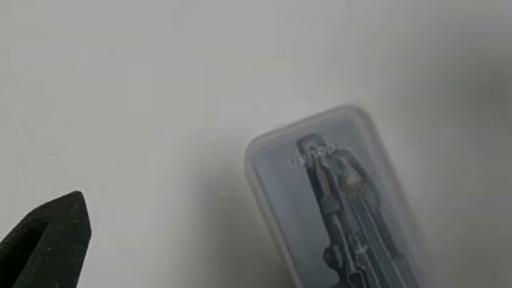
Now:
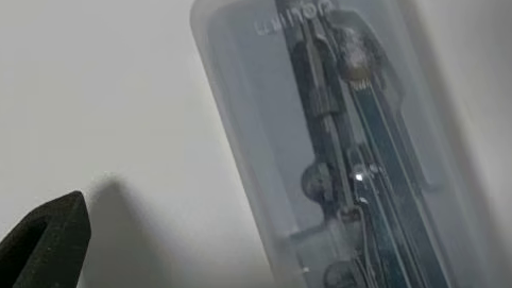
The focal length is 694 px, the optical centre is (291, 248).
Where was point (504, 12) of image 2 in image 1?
[430, 135]
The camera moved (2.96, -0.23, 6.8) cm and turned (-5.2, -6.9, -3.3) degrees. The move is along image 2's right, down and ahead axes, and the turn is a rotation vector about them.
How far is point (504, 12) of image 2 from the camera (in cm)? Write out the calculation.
Same point in image 1: (430, 135)
Lens distortion: small
With the camera's turn undone = (430, 135) rotated by (5.2, 6.9, 3.3) degrees = (532, 75)
Disparity in y = 75 - 12 = 63 px
Pixels from centre = 75 - 248 = -173 px
Depth = (focal length * move down - pixels from centre * move ahead) / disparity = (694 * (-0.23) - (-173) * 6.8) / 63 = (-159.62 - (-1176.4)) / 63 = 1016.78 / 63 = 16.1 cm
